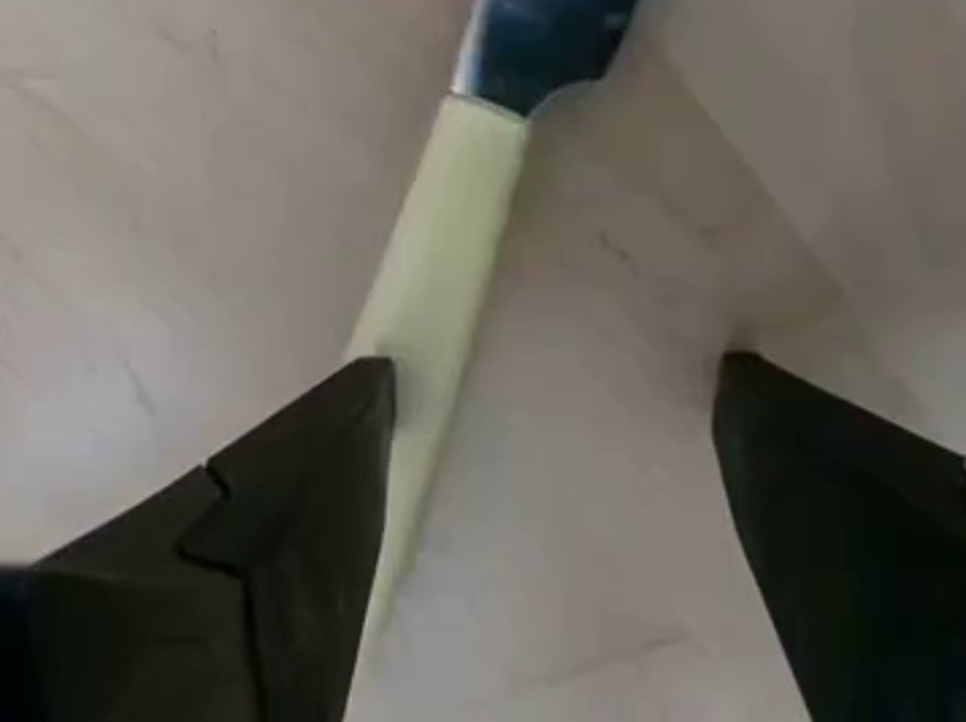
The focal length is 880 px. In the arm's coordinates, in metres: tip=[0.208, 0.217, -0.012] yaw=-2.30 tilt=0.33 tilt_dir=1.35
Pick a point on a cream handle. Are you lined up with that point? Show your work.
Cream handle: at (426, 290)
Going straight down, the gripper lands at: (548, 392)
Error right in the picture: about -0.014 m
Error up in the picture: about 0.016 m
Picture right, in the arm's axes = (cos(yaw), sin(yaw)) = (cos(-2.30), sin(-2.30)) = (-0.666, -0.746)
Picture up, in the arm's axes = (-sin(yaw), cos(yaw)) = (0.746, -0.666)
Move = error right * picture right + error up * picture up = -0.014 * (-0.666, -0.746) + 0.016 * (0.746, -0.666) = (0.021, 0.000) m
Target = tip + move = (0.208, 0.217) + (0.021, 0.000) = (0.229, 0.217) m
Length of the move = sqrt(0.021^2 + 0.000^2) = 0.021 m
Lined up (within 0.02 m)? 0.021 >= 0.02, so no
